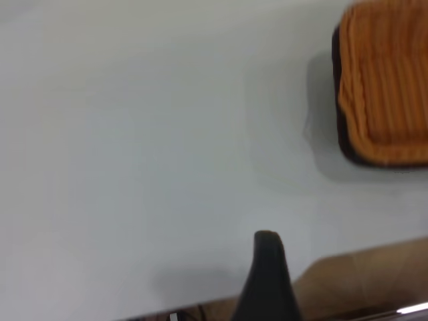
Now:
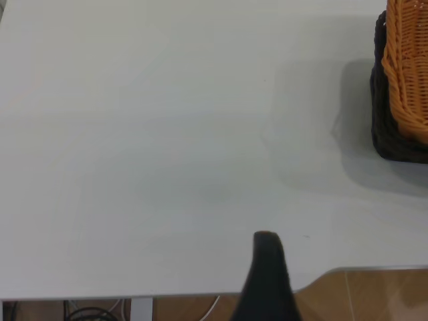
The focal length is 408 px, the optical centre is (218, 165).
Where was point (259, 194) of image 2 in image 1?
[247, 208]
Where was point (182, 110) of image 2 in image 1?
[163, 139]
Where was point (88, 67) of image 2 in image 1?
[65, 110]
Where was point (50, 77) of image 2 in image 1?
[32, 129]
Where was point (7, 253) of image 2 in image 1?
[44, 302]
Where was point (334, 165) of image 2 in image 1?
[308, 167]
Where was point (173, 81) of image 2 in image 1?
[148, 110]
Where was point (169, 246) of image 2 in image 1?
[178, 269]
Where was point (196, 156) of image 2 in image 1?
[185, 182]
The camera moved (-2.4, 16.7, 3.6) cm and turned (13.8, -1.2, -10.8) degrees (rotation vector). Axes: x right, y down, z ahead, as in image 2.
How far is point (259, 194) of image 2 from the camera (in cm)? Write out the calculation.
Match in image 1: (247, 208)
Lens distortion: small
Corrected for the turn = (247, 208) rotated by (-13.8, 1.2, 10.8) degrees = (239, 318)
Disparity in y = 318 - 194 = 124 px
Pixels from centre = 318 - 165 = 153 px
Depth = (focal length * move down - pixels from centre * move ahead) / disparity = (408 * 16.7 - 153 * 3.6) / 124 = (6813.6 - 550.8) / 124 = 6262.8 / 124 = 50.5 cm
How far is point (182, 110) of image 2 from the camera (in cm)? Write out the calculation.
Match in image 1: (163, 139)
Lens distortion: small
Corrected for the turn = (163, 139) rotated by (-13.8, 1.2, 10.8) degrees = (168, 228)
Disparity in y = 228 - 110 = 118 px
Pixels from centre = 228 - 165 = 63 px
Depth = (focal length * move down - pixels from centre * move ahead) / disparity = (408 * 16.7 - 63 * 3.6) / 118 = (6813.6 - 226.8) / 118 = 6586.8 / 118 = 55.8 cm
